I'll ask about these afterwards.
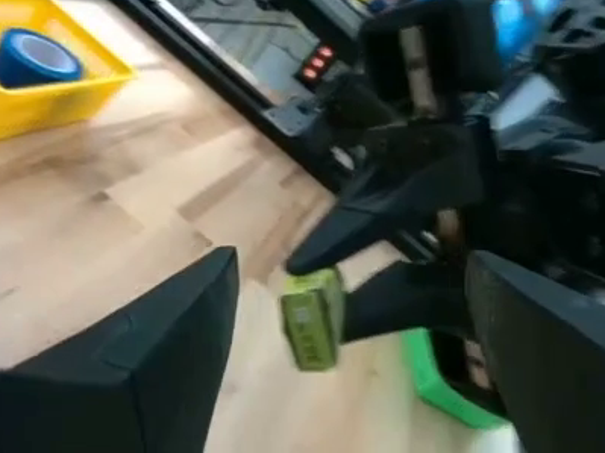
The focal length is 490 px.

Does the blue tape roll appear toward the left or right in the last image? left
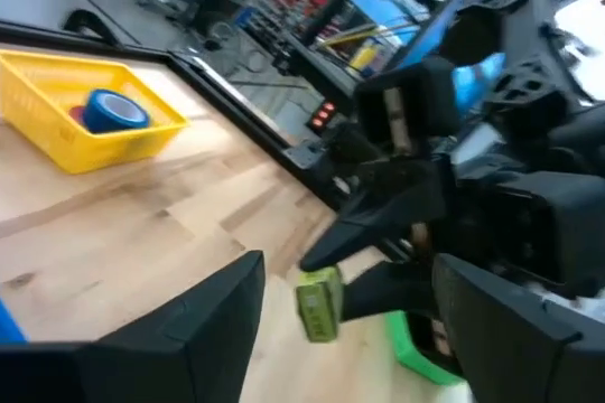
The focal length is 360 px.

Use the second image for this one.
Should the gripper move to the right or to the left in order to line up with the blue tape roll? left
